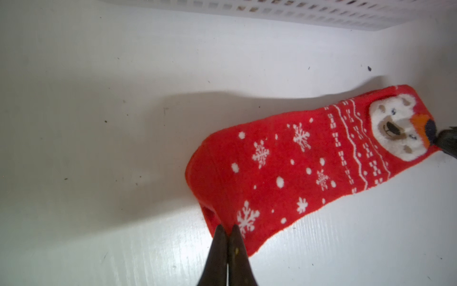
claw tip to the red sock at x=296, y=168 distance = 8 cm
